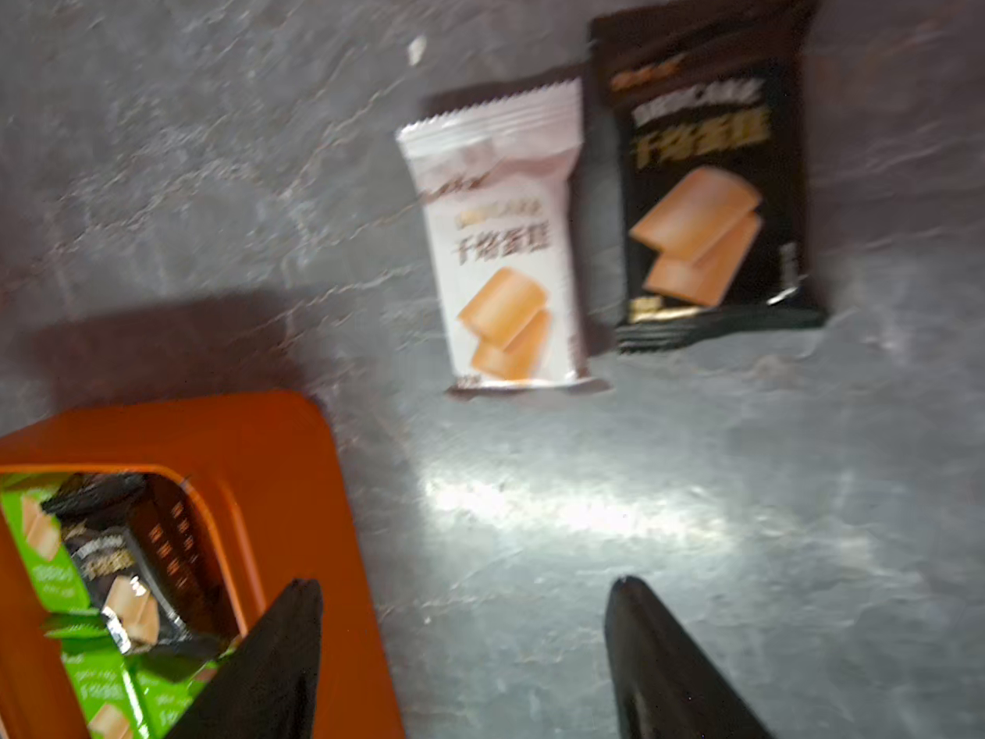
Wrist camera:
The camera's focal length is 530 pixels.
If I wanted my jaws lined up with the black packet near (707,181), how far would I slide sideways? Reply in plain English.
The sideways correction needed to align the end effector with the black packet near (707,181) is 6.2 centimeters right.
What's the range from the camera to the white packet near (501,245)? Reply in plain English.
The white packet near (501,245) is at a depth of 15.6 centimeters.
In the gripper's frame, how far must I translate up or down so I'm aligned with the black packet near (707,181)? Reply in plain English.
The up/down move of the end effector in its own frame that lines it up with the black packet near (707,181) is 5.7 centimeters up.
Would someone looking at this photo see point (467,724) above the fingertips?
No.
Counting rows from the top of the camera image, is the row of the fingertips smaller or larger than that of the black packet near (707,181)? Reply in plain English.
The row number is larger for the fingertips.
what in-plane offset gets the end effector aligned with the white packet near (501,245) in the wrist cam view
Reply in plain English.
Along its own axes, the gripper should go toward the white packet near (501,245) by 1.2 centimeters right and 3.5 centimeters up.
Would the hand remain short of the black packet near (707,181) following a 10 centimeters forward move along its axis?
no
